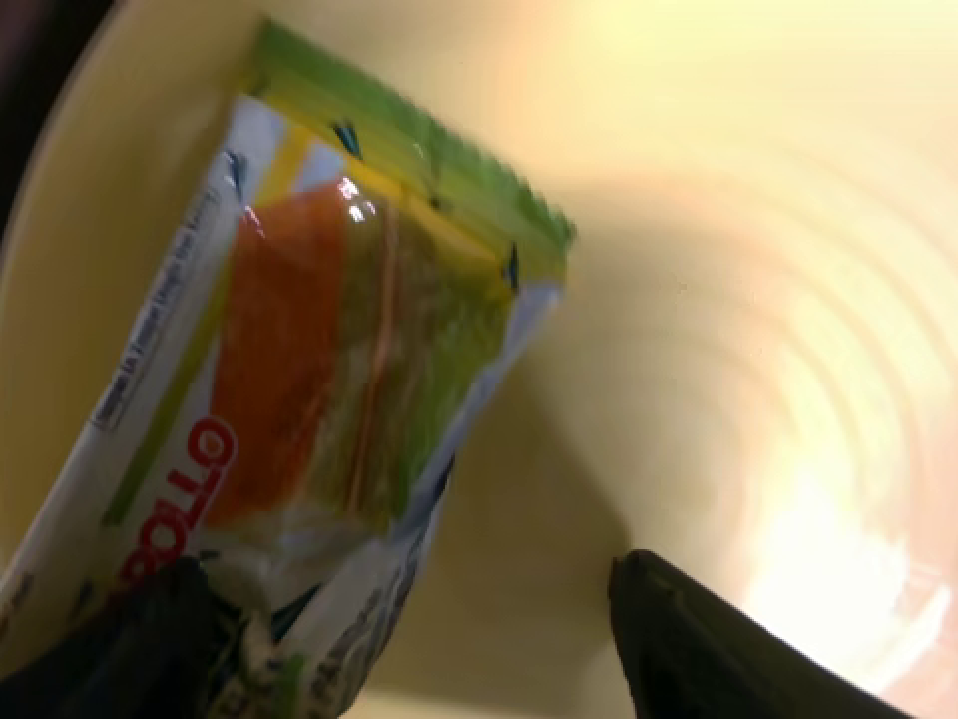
end-effector offset to the yellow plate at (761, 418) = 5.1 centimetres right, 2.5 centimetres up, 0.8 centimetres forward.
required TCP move to reach the wrapper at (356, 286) = 0.6 centimetres left, 4.2 centimetres up, 1.5 centimetres forward.
